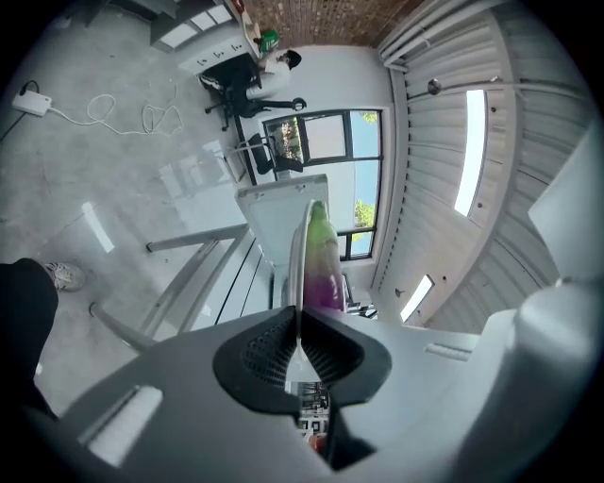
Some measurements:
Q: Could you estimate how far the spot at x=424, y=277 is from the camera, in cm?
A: About 159.6 centimetres.
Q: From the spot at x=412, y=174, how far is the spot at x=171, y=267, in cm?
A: I get 344.9 centimetres.
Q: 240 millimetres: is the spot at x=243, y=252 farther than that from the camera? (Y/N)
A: Y
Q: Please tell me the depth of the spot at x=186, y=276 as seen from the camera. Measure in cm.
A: Depth: 39.9 centimetres.
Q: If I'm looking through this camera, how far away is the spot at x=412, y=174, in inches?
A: Looks like 79.5 inches.
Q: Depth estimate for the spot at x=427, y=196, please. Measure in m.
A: 1.788 metres or so.
